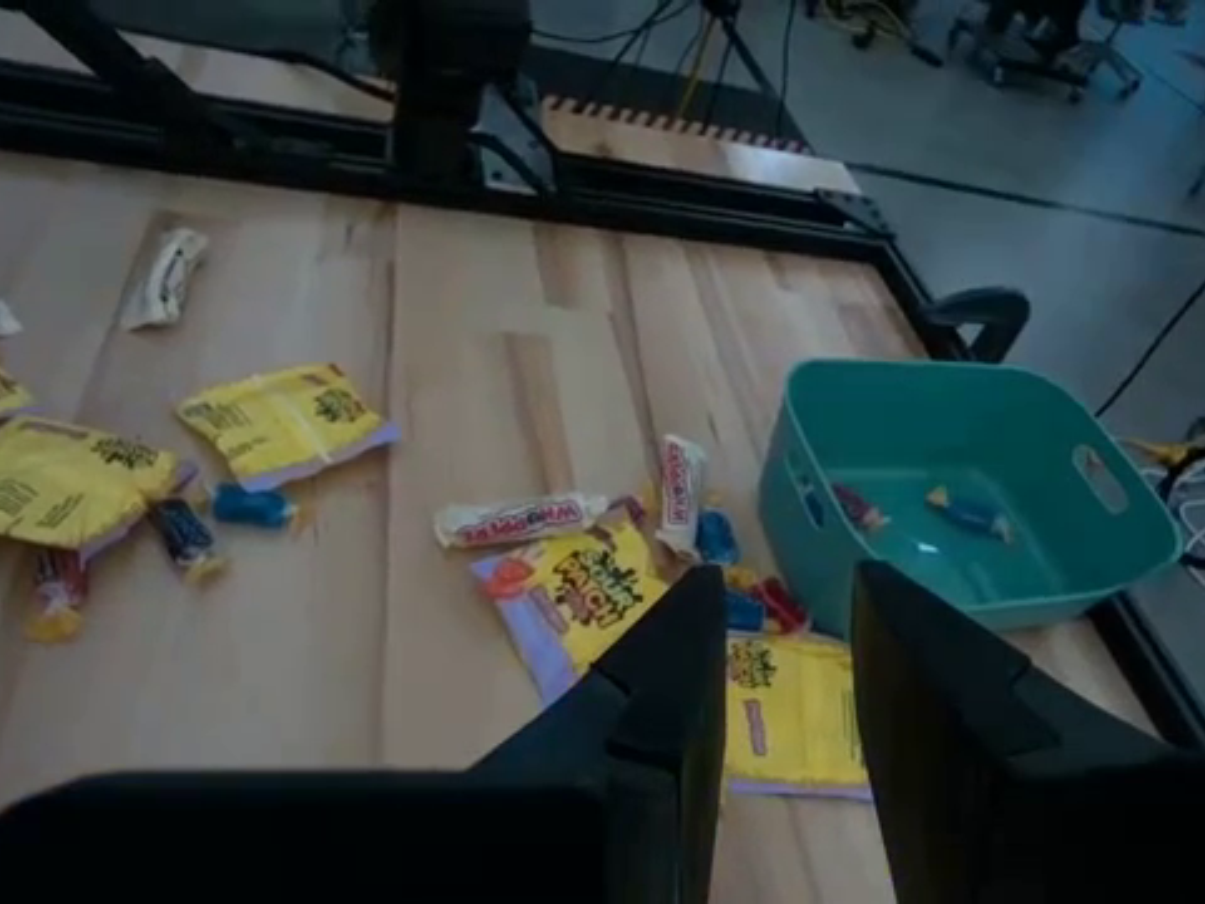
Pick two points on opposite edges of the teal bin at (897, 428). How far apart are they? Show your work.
Physical span ≈ 21.6 cm
Edges: (759, 501), (1143, 484)
Span in pixels = sqrt((1143 - 759)^2 + (501 - 484)^2) = 384 px
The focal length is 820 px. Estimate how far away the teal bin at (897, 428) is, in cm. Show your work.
Distance = focal length * physical span / span in pixels = 820 * 21.6 / 384 = 46.1 cm
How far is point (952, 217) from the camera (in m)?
2.941
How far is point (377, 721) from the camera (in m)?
0.318
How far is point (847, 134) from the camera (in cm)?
316.1
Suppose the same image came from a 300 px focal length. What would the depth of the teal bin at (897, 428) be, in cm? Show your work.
Distance = focal length * physical span / span in pixels = 300 * 21.6 / 384 = 16.9 cm
